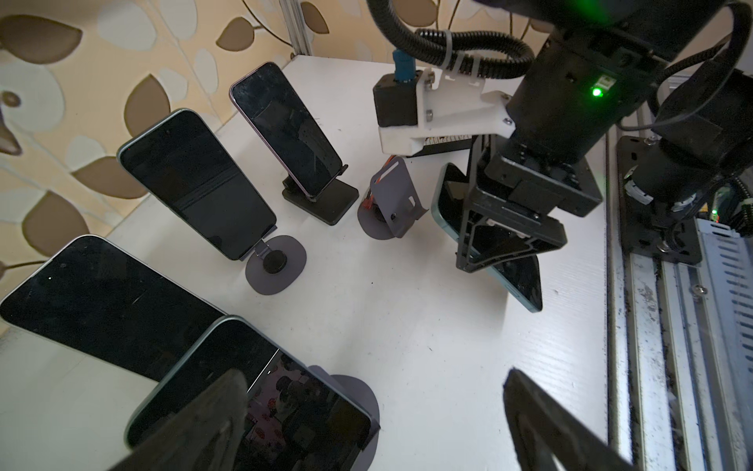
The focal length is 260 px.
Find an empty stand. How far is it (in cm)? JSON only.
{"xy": [393, 195], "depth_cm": 32.5}
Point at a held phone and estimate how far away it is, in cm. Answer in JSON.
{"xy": [521, 282], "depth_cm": 23.2}
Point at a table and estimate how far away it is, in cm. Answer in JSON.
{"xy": [407, 317], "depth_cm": 30.6}
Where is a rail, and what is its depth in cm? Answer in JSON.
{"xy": [651, 285], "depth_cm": 29.1}
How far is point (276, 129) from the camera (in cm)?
31.7
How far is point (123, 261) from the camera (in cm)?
21.7
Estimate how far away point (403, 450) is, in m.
0.243
